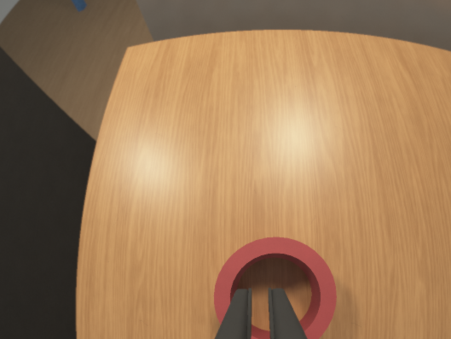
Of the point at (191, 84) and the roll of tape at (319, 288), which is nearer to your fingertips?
roll of tape at (319, 288)
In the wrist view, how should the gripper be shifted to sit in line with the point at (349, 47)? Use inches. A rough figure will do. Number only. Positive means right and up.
6, 7
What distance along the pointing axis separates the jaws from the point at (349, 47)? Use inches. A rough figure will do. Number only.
12
